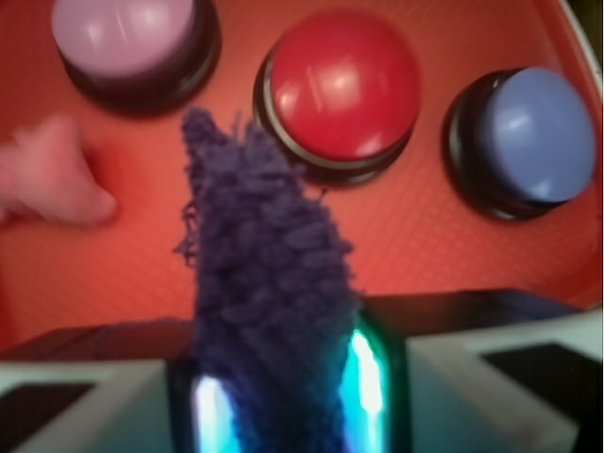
Where along the depth axis is the point at column 503, row 93, counting from the camera?
A: 0.146 m B: 0.522 m C: 0.276 m D: 0.987 m
A
Where along the depth axis is the point at column 30, row 29, counting from the camera?
A: 0.163 m B: 0.109 m C: 0.072 m
A
Where along the depth axis is the point at column 68, row 139, counting from the camera?
A: 0.062 m B: 0.134 m
B
Where along the depth axis is the point at column 520, row 192, counting from the camera?
A: 0.094 m B: 0.149 m C: 0.237 m
B
Where along the depth axis is the point at column 431, row 109, counting from the camera?
A: 0.318 m B: 0.176 m
B
Where along the depth axis is the point at column 156, row 176, counting from the camera?
A: 0.166 m B: 0.086 m C: 0.045 m
A
